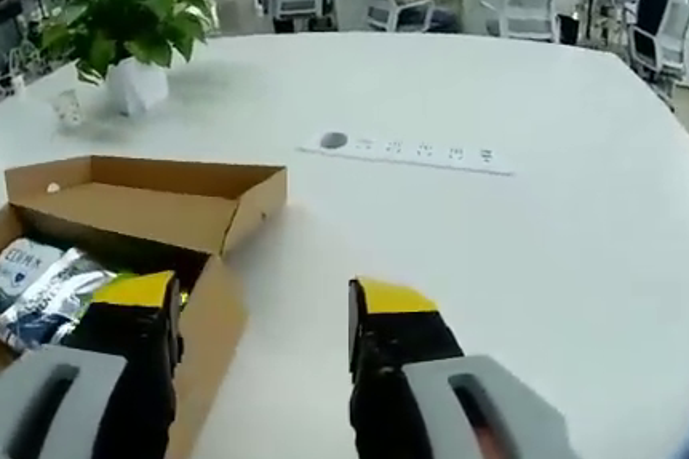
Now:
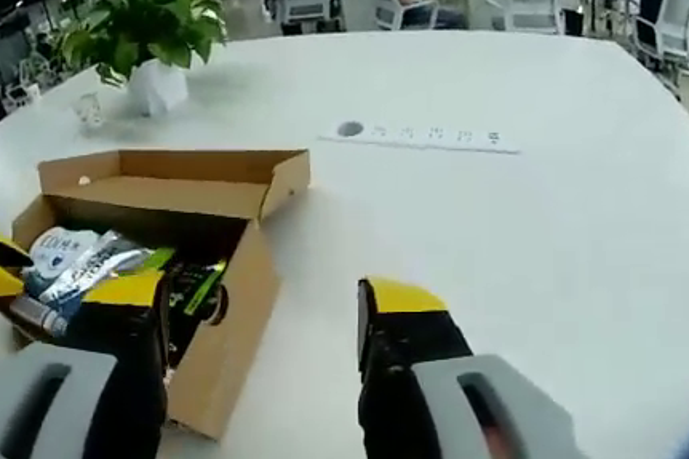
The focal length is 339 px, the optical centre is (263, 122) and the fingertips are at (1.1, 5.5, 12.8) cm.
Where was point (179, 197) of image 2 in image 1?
[147, 212]
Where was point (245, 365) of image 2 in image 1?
[209, 399]
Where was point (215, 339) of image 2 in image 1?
[185, 371]
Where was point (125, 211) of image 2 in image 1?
[87, 229]
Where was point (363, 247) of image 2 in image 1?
[341, 274]
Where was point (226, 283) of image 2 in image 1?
[182, 325]
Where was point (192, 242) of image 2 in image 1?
[155, 265]
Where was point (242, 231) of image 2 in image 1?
[204, 263]
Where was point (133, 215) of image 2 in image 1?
[95, 234]
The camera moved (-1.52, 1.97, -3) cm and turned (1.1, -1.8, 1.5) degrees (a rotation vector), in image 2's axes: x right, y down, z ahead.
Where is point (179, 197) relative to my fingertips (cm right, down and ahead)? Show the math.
In image 1: (147, 212)
Lens distortion: too large to triangulate
Depth by eye ≈ 35.0 cm
Right of the camera ≈ -8.9 cm
Down from the camera ≈ 8.0 cm
From the fingertips = (right, down, depth) - fingertips = (-8.9, 8.0, 35.0) - (1.1, 5.5, 12.8) = (-10.0, 2.5, 22.2) cm
Between the fingers? no
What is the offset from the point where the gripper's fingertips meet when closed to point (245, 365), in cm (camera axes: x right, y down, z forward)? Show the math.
In image 1: (209, 399)
Lens distortion: too large to triangulate
Depth by eye ≈ 20.0 cm
Right of the camera ≈ -1.3 cm
Down from the camera ≈ 17.6 cm
From the fingertips = (right, down, depth) - fingertips = (-1.3, 17.6, 20.0) - (1.1, 5.5, 12.8) = (-2.4, 12.1, 7.2) cm
Between the fingers? no
